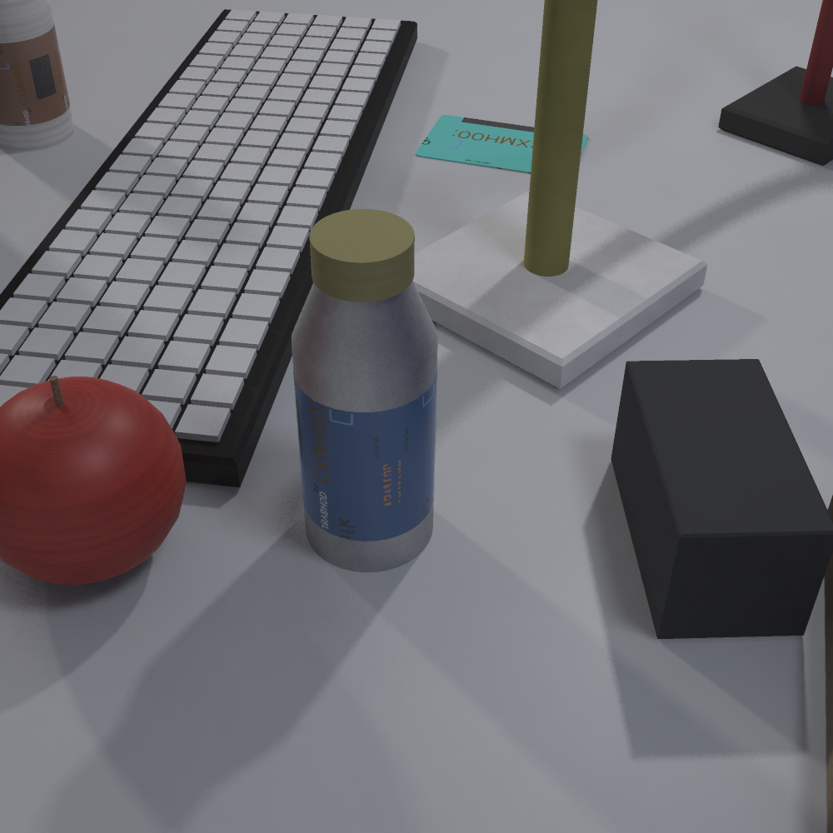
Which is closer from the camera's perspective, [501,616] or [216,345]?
[501,616]

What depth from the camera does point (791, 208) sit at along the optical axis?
0.57 meters

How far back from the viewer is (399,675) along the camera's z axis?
34.8 cm

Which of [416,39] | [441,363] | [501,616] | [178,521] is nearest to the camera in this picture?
[501,616]

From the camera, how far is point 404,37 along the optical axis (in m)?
0.71

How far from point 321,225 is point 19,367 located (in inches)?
6.75

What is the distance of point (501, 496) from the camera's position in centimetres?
41.0

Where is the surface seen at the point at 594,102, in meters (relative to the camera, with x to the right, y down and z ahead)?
(0.105, -0.186, 0.672)

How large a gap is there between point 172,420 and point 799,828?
0.25 metres

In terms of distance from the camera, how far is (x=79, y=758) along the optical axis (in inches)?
12.77

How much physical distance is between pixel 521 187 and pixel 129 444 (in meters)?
0.31

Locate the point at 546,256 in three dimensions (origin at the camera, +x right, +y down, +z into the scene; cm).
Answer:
(5.6, -6.9, 49.0)

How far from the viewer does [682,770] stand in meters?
0.32

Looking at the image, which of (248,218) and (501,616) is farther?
(248,218)

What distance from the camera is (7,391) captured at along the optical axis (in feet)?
1.40

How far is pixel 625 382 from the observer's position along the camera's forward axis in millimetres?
397

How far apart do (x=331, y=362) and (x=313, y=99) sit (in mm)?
343
